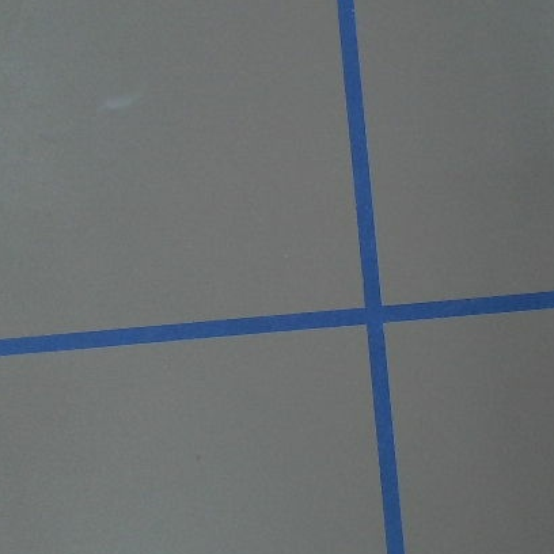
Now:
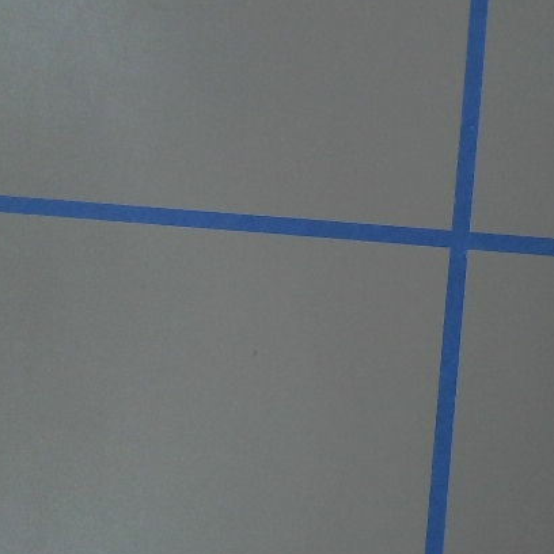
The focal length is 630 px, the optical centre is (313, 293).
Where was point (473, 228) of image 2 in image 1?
[384, 302]
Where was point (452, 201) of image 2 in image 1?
[361, 280]
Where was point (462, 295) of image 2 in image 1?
[385, 367]
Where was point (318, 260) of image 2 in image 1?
[243, 356]
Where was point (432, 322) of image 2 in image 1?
[362, 398]
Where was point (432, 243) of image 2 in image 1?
[349, 323]
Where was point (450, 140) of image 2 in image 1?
[348, 223]
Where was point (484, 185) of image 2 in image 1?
[387, 260]
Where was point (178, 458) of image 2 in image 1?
out of view
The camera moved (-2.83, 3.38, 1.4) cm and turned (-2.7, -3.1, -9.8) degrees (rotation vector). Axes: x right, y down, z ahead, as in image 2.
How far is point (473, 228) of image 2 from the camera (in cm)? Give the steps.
In image 1: (384, 302)
Lens distortion: small
Without the rotation = (384, 302) rotated by (2.7, 3.1, 9.8) degrees = (419, 287)
Parallax in y = 287 - 228 = 59 px
Pixels from centre = 287 - 293 = -6 px
Depth = (focal length * move down - pixels from centre * move ahead) / parallax = (630 * 3.38 - (-6) * 1.4) / 59 = (2129.4 - (-8.4)) / 59 = 2137.8 / 59 = 36.2 cm
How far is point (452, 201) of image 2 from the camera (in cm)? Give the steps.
In image 1: (361, 280)
Lens distortion: small
Without the rotation = (361, 280) rotated by (2.7, 3.1, 9.8) degrees = (399, 262)
Parallax in y = 262 - 201 = 61 px
Pixels from centre = 262 - 293 = -31 px
Depth = (focal length * move down - pixels from centre * move ahead) / parallax = (630 * 3.38 - (-31) * 1.4) / 61 = (2129.4 - (-43.4)) / 61 = 2172.8 / 61 = 35.6 cm
